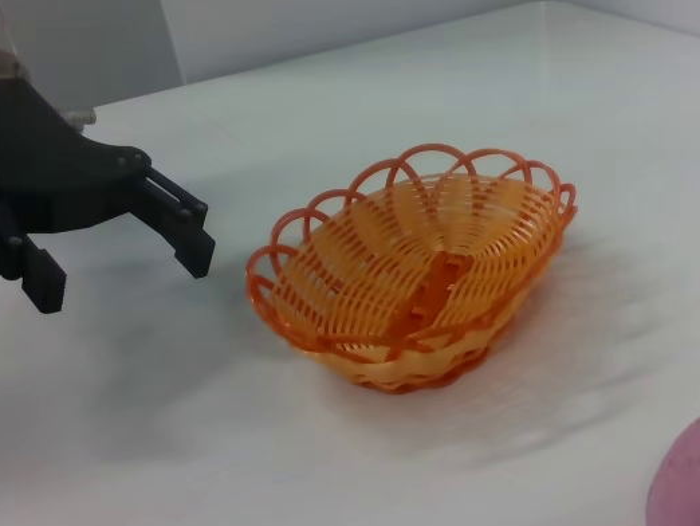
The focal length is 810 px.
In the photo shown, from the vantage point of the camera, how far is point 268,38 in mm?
810

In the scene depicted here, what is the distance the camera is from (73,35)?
92.0 cm

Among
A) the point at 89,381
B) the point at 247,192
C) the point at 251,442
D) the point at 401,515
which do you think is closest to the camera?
the point at 401,515

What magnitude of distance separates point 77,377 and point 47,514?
86mm

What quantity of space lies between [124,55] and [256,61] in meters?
0.210

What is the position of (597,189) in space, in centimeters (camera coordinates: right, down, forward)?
(13.8, -4.1, 45.2)

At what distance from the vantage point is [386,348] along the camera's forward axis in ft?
0.953

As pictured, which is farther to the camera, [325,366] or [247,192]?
[247,192]

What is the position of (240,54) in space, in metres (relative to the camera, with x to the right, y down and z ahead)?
(-0.108, -0.207, 0.809)

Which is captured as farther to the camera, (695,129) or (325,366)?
(695,129)

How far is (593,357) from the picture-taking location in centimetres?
32.3

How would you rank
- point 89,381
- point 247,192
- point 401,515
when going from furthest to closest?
point 247,192
point 89,381
point 401,515

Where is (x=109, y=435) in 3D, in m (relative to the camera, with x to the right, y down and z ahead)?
(-0.097, 0.069, 0.332)

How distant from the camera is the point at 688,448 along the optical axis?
215 mm

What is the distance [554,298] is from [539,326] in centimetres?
2.4

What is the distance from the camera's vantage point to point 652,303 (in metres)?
0.347

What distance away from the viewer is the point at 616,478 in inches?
10.46

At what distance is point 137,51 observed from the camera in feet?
3.092

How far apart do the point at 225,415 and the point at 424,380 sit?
0.081 m

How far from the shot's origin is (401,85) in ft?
2.243

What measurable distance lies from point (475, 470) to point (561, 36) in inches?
21.70

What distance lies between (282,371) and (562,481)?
0.131 m
